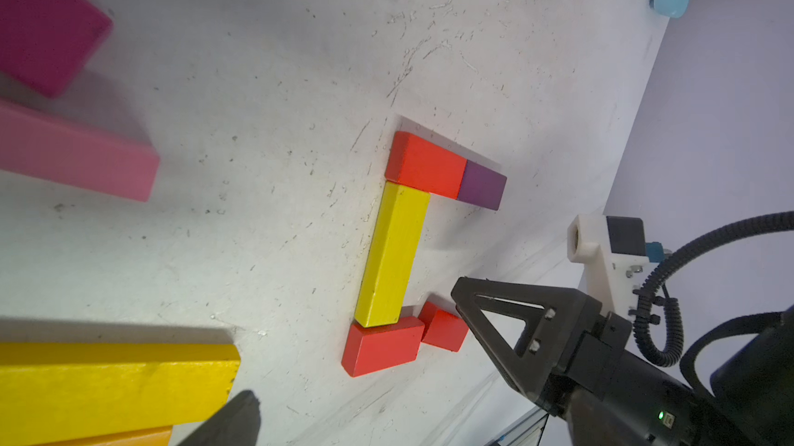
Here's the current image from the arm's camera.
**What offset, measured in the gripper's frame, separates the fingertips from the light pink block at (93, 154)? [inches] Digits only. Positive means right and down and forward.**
-3.7, -2.6, 1.1

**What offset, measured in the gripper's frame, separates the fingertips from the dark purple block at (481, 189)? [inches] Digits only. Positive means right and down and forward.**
2.0, -0.2, 6.8

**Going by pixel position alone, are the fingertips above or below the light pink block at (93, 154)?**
below

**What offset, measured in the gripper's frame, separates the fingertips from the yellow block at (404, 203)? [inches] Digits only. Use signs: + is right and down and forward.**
-0.3, -0.6, 4.7

